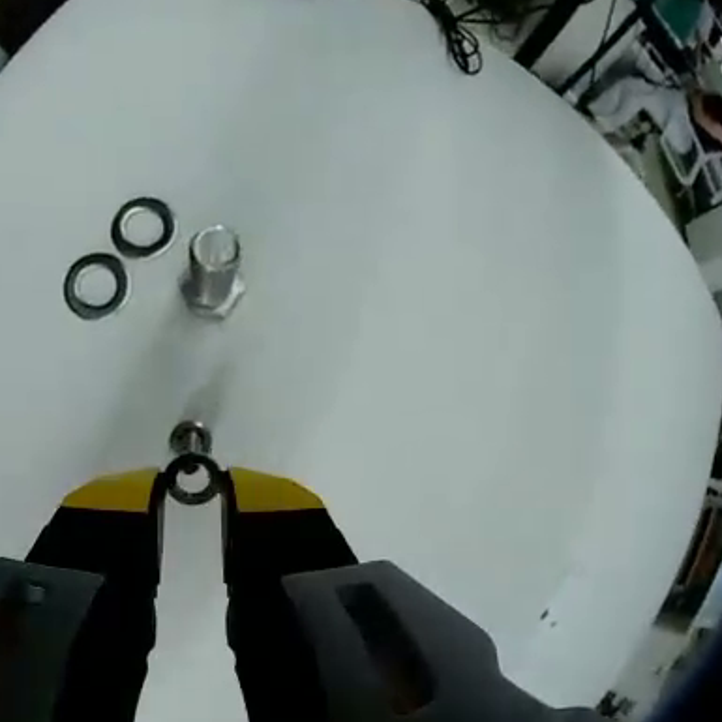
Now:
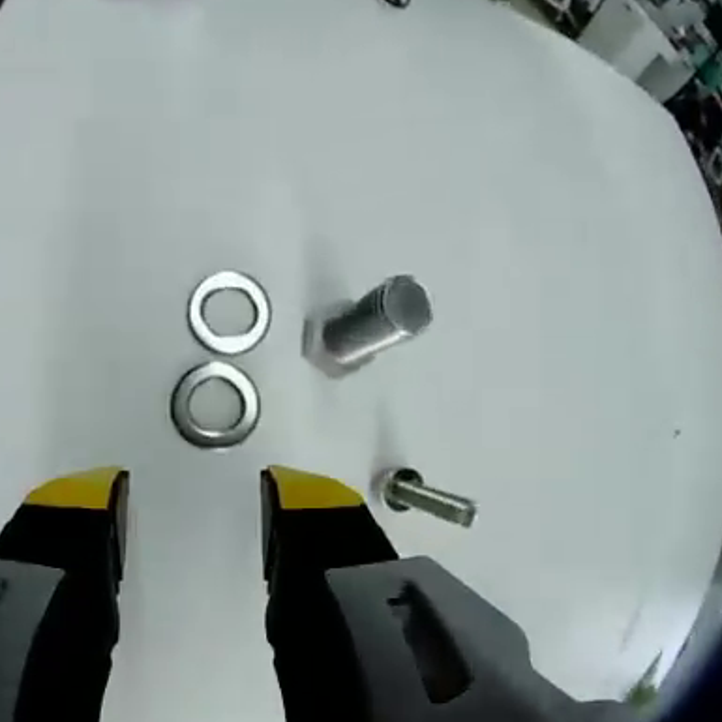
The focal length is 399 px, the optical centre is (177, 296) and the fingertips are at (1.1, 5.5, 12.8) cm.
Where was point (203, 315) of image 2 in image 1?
[124, 222]
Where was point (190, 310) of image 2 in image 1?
[118, 214]
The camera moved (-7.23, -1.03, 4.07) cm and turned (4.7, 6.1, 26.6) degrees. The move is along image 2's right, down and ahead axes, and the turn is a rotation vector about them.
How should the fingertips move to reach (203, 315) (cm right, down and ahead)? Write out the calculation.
Same point in image 1: (124, 222)
Lens distortion: small
Without the rotation = (124, 222) rotated by (-4.7, -6.1, -26.6) degrees = (61, 295)
Disparity in x = 61 - 203 = -142 px
Pixels from centre = 61 - 177 = -116 px
Depth = (focal length * move right - pixels from centre * move ahead) / disparity = (399 * (-7.23) - (-116) * 4.07) / (-142) = (-2884.77 - (-472.12)) / (-142) = -2412.65 / (-142) = 17.0 cm
Right of the camera = (x - centre x) * depth / focal length = (203 - 177) * 17.0 / 399 = 1.1 cm
Down from the camera = (y - centre y) * depth / focal length = (315 - 296) * 17.0 / 399 = 0.8 cm
From the fingertips = (right, down, depth) - fingertips = (1.1, 0.8, 17.0) - (1.1, 5.5, 12.8) = (0.0, -4.7, 4.2) cm
Between the fingers? no
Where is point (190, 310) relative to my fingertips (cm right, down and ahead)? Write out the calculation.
Same point in image 1: (118, 214)
Lens distortion: small
Without the rotation = (118, 214) rotated by (-4.7, -6.1, -26.6) degrees = (52, 290)
Disparity in x = 52 - 190 = -138 px
Pixels from centre = 52 - 177 = -125 px
Depth = (focal length * move right - pixels from centre * move ahead) / disparity = (399 * (-7.23) - (-125) * 4.07) / (-138) = (-2884.77 - (-508.75)) / (-138) = -2376.02 / (-138) = 17.2 cm
Right of the camera = (x - centre x) * depth / focal length = (190 - 177) * 17.2 / 399 = 0.6 cm
Down from the camera = (y - centre y) * depth / focal length = (310 - 296) * 17.2 / 399 = 0.6 cm
From the fingertips = (right, down, depth) - fingertips = (0.6, 0.6, 17.2) - (1.1, 5.5, 12.8) = (-0.5, -4.9, 4.4) cm
Between the fingers? no
